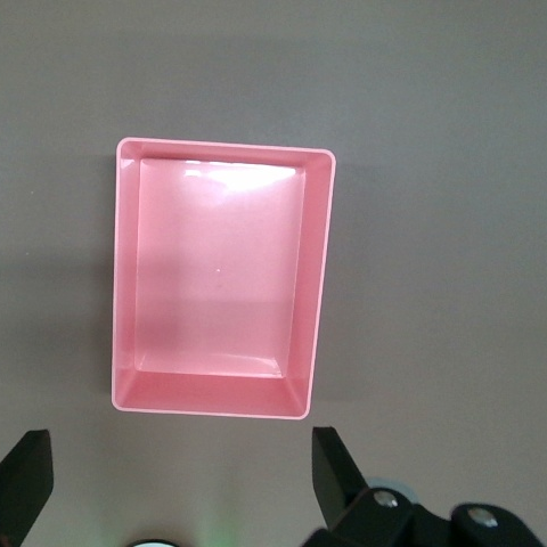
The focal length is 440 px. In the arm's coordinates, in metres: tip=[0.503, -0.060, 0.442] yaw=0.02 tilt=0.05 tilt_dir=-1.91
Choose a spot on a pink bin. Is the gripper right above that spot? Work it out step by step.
Pink bin: at (220, 279)
Where the gripper would land: (206, 265)
Error right in the picture ≈ 0.020 m
Error up in the picture ≈ -0.019 m
Picture right, in the arm's axes = (cos(yaw), sin(yaw)) = (cos(0.02), sin(0.02)) = (1.000, 0.020)
Picture up, in the arm's axes = (-sin(yaw), cos(yaw)) = (-0.020, 1.000)
Move = error right × picture right + error up × picture up = 0.020 × (1.000, 0.020) + (-0.019) × (-0.020, 1.000) = (0.020, -0.019) m
New position = tip + move = (0.503, -0.060) + (0.020, -0.019) = (0.523, -0.079) m
Distance to move = √(0.020² + (-0.019)²) = 0.028 m
Lined up (within 0.02 m)? 0.028 ≥ 0.02, so no
